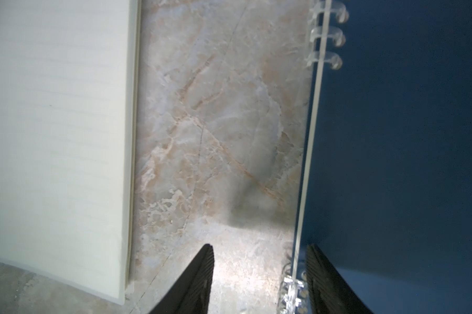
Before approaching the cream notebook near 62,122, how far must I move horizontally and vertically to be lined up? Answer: 5.2 inches to the left; 2.1 inches up
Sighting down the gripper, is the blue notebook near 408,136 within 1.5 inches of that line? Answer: no
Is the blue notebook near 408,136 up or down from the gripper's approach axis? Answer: up
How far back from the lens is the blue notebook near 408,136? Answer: approximately 3.4 inches
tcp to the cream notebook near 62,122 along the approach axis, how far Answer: approximately 2.1 inches
